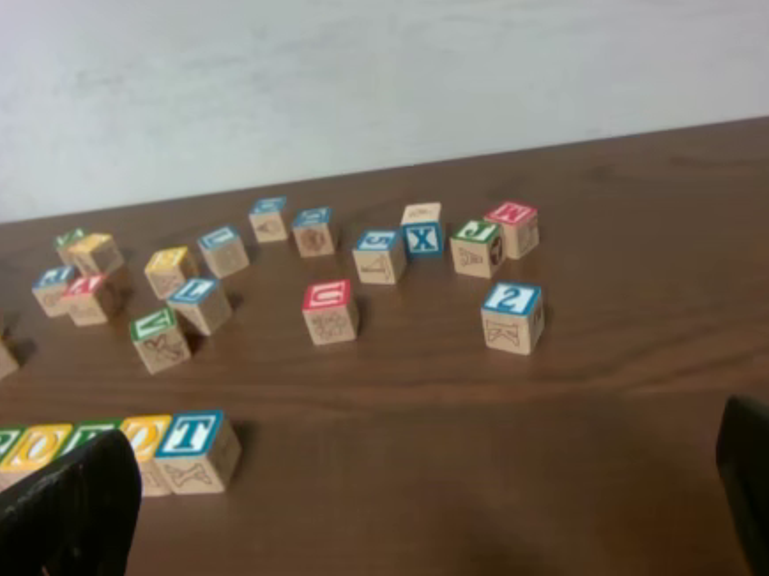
Operator: I'm aiming for the wooden block at (513, 304): left or right from here?
Robot: right
Operator: Determine how far the end effector tips are from the cube at (380, 257).
Robot: ~334 millimeters
Operator: Along the approach direction, how far must the gripper still advance to reach the wooden block at (513, 304)?
Robot: ~228 millimeters
